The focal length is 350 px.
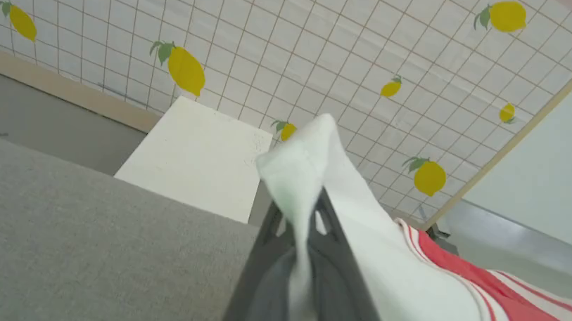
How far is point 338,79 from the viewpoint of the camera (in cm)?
70.1

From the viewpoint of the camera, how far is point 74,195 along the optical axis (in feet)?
0.82

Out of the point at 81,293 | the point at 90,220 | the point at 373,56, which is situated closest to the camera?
the point at 81,293

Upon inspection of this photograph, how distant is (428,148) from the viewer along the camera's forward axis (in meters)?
0.77

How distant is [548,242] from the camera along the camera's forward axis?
3.936ft

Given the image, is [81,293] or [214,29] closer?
[81,293]

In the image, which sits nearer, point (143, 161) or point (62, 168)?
point (62, 168)

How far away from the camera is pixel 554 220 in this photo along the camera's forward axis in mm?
1101

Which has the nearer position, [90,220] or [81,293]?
[81,293]

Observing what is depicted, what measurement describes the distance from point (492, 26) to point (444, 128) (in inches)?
8.47

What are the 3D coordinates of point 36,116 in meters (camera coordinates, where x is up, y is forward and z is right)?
(0.098, 0.757, -0.549)

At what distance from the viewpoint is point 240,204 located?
60.6 cm

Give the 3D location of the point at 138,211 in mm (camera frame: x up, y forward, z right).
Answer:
(-39, 261, -111)

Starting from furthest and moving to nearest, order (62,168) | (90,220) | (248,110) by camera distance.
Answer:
(248,110)
(62,168)
(90,220)

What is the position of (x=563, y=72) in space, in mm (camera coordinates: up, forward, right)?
(166, 638, 521)

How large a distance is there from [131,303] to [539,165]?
112.9 centimetres

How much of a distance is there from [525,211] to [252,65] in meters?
0.98

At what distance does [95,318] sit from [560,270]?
1489mm

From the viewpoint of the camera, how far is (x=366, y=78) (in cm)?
69.2

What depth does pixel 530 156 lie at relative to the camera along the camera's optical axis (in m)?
0.96

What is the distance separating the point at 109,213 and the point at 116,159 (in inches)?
22.19

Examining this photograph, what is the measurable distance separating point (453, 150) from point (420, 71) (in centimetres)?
21.0

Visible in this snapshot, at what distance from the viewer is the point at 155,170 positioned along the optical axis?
1.944 feet
